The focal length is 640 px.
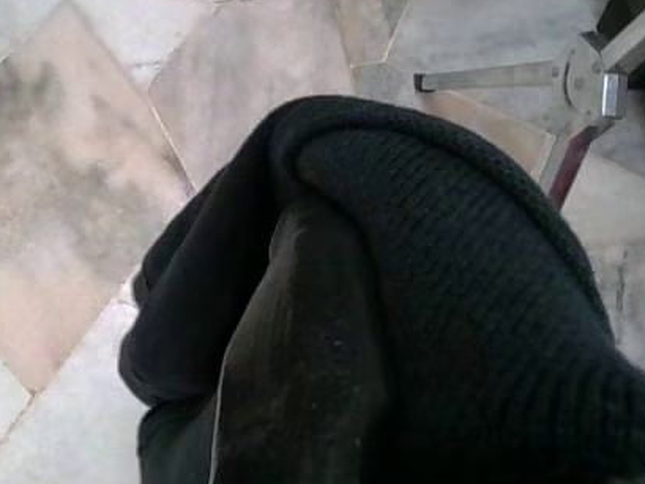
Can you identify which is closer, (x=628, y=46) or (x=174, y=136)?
(x=628, y=46)

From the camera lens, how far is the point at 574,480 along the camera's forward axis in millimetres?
73

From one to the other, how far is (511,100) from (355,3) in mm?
251

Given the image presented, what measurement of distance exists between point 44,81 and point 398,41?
1.538 feet

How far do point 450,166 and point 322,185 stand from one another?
1.4 centimetres

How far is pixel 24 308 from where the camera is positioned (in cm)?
65.6

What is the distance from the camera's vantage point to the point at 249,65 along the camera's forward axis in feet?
2.669

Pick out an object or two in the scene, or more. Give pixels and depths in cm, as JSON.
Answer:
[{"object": "black knitted garment", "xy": [436, 253], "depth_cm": 6.1}]

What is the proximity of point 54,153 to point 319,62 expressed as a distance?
0.359 meters

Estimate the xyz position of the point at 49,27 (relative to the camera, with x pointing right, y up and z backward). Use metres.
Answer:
(-0.349, 0.275, -0.772)

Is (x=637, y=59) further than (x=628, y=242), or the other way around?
(x=628, y=242)

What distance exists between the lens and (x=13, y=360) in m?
0.638

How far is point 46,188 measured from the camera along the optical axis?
0.704 m

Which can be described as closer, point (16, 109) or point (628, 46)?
point (628, 46)

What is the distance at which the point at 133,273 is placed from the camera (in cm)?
69.2

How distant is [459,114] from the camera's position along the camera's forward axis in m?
0.853

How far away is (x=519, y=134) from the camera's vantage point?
2.826 ft

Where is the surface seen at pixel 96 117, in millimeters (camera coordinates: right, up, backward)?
(-274, 152, -745)
